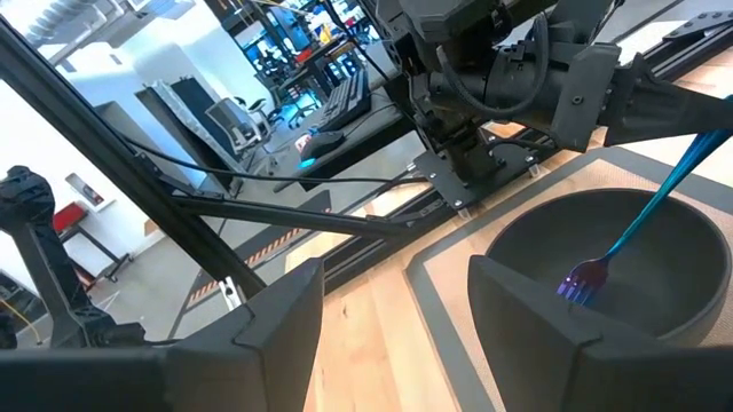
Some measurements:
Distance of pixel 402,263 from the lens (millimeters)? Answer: ~496mm
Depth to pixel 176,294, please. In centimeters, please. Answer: ~324.9cm
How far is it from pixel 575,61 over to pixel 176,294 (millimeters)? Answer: ~3618mm
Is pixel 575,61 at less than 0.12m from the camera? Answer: nope
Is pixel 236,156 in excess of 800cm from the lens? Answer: nope
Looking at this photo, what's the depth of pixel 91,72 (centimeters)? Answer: ~440.2cm
